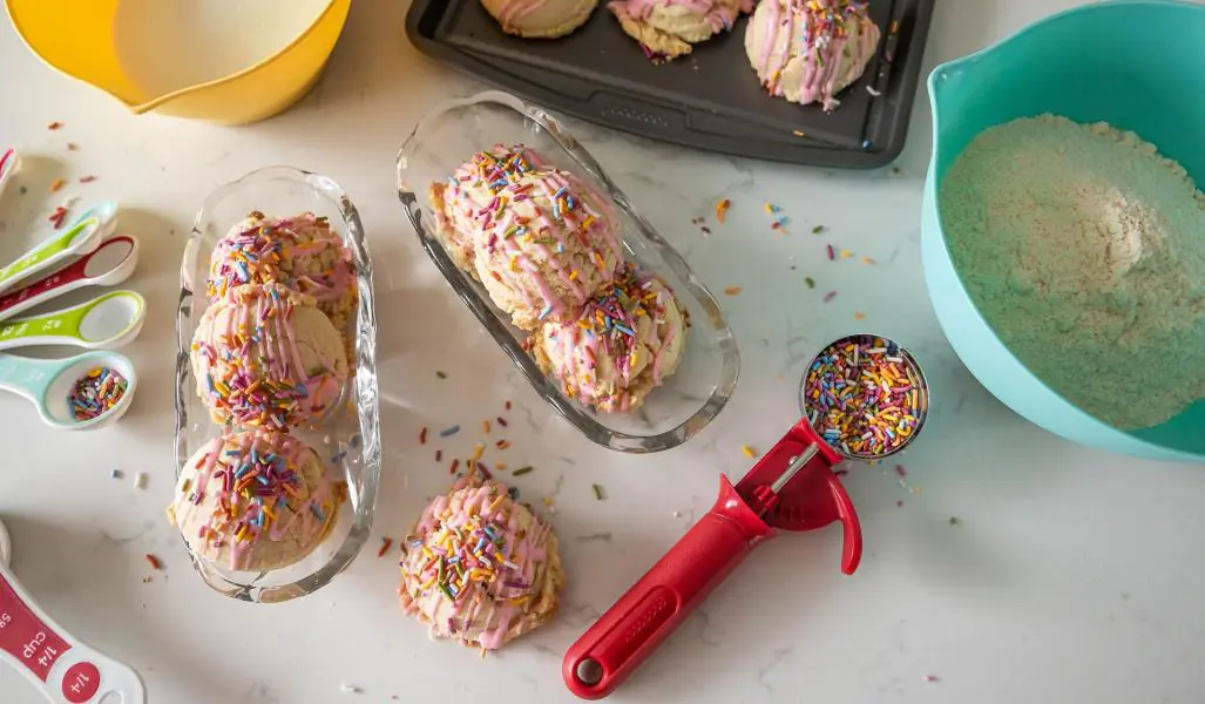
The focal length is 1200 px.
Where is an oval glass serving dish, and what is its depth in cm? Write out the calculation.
Pixel: (336, 427)
Edges: (266, 170), (306, 593)
Apparent size = sqrt((306 - 266)^2 + (593 - 170)^2) = 425 px
True size ≈ 20.0 cm
Depth = focal length * true size / apparent size = 1200 * 20.0 / 425 = 56.5 cm
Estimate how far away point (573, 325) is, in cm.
54.0
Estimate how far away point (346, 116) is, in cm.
63.0
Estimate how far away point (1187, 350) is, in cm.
53.9
